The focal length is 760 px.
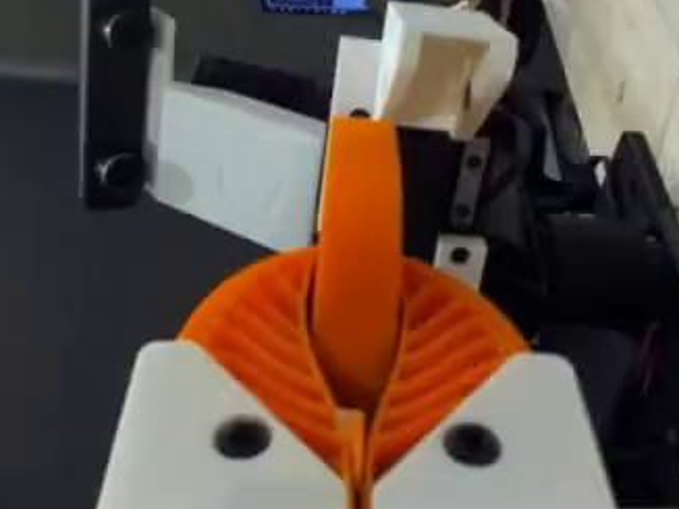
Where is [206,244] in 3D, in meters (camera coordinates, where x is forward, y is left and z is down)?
(2.655, 0.466, -0.037)

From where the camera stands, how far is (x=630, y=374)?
44.7 cm

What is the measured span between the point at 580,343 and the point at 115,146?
33.9 centimetres

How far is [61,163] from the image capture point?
2.795m

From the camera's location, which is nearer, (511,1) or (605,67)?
(605,67)

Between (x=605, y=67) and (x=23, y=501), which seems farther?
(x=23, y=501)

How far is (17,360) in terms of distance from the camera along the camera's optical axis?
2197 millimetres

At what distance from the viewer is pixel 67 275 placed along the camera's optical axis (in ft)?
8.024

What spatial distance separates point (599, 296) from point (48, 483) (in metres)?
1.871

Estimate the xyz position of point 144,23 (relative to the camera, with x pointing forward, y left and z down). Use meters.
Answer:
(0.321, 0.084, -0.099)

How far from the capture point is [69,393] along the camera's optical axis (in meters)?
2.155

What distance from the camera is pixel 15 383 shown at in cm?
214.1

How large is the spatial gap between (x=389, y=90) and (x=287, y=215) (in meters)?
0.102

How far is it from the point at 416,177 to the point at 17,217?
8.436 ft

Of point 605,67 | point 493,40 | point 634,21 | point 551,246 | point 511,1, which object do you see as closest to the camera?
point 493,40

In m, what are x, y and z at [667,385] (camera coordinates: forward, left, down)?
(0.399, -0.171, 0.068)

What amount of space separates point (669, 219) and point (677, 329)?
0.066 meters

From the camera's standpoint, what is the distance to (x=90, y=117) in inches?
13.17

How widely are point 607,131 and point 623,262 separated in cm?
17.3

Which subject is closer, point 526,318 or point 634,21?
point 526,318

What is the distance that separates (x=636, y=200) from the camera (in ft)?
1.505

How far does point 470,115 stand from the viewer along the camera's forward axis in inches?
9.37

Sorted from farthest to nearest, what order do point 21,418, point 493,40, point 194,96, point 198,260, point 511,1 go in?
point 198,260, point 21,418, point 511,1, point 194,96, point 493,40
